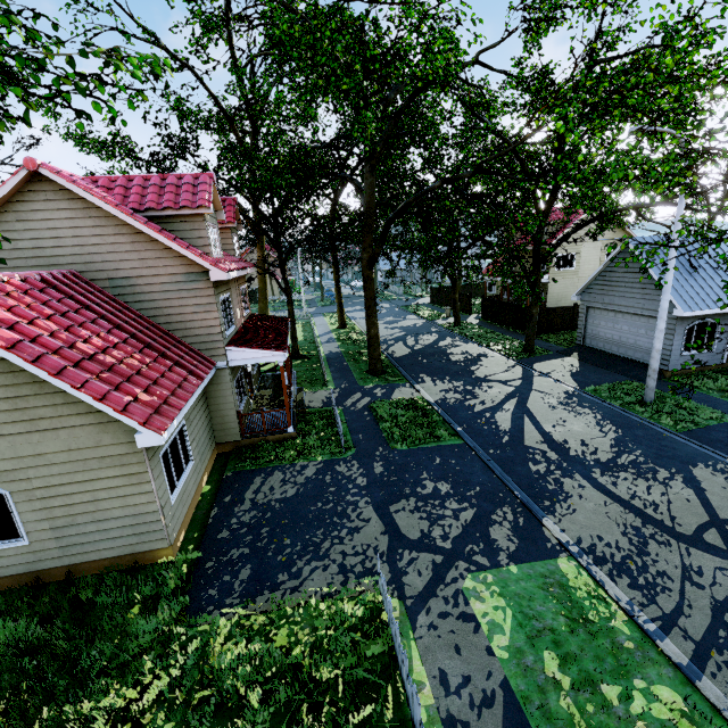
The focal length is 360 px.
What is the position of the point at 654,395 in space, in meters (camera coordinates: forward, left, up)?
(15.87, -12.67, -1.36)

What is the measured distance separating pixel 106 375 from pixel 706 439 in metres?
17.8

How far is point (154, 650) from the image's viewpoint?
652 centimetres

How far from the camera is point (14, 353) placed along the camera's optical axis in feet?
21.5

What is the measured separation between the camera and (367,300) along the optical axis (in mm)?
19500

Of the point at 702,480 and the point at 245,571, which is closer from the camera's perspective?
the point at 245,571

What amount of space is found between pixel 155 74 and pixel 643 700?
1049 cm

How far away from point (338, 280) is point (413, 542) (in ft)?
93.9

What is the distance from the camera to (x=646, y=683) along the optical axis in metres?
5.75

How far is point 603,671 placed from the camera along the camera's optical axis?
19.4 ft

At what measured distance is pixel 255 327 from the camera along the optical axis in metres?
16.2

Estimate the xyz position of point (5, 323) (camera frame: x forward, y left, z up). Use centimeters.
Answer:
(696, 686, 77)

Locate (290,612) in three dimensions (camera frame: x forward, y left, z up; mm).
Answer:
(7082, 1427, -4836)

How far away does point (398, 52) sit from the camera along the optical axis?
44.6ft

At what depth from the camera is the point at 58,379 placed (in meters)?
6.80

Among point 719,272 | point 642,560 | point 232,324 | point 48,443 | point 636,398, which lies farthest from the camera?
point 719,272

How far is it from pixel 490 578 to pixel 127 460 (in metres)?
8.07

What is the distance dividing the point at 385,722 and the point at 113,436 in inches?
277

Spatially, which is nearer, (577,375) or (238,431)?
(238,431)

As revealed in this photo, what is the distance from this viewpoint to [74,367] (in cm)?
732

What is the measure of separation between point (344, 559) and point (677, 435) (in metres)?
12.5

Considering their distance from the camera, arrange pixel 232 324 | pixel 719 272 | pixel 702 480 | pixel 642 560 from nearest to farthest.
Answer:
pixel 642 560, pixel 702 480, pixel 232 324, pixel 719 272
